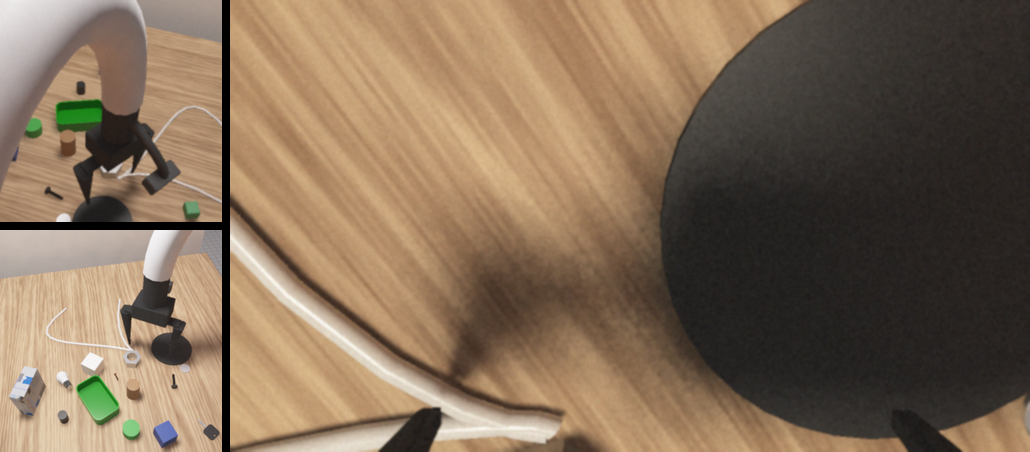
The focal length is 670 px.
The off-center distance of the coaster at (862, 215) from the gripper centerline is 4.0 centimetres right.
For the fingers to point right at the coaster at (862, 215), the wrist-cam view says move up.
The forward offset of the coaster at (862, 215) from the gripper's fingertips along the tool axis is 0.8 centimetres.
